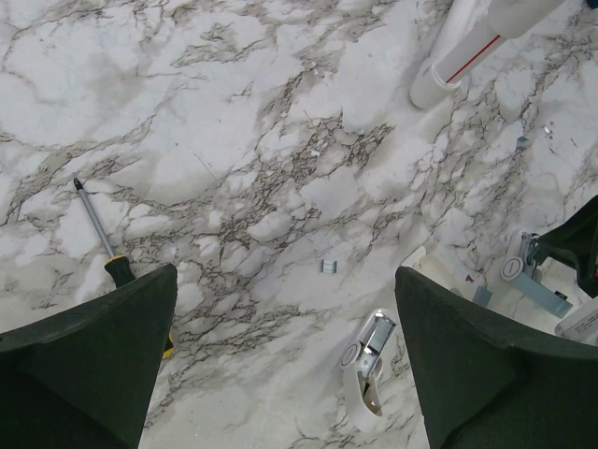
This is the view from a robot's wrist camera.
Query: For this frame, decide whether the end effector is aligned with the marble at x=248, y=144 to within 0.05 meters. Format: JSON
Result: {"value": false}
